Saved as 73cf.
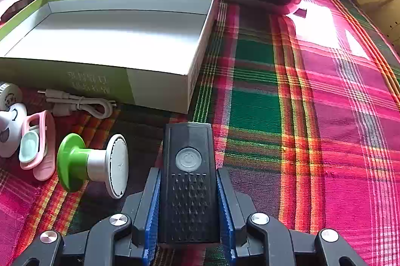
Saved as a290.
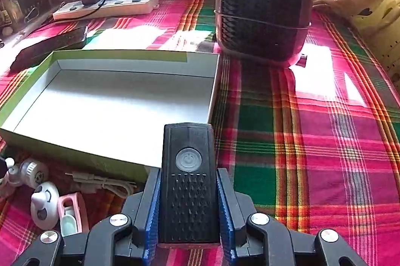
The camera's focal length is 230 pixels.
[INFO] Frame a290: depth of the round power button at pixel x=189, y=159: 11.1 centimetres.
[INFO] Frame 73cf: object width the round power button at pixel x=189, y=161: 1.3 centimetres.
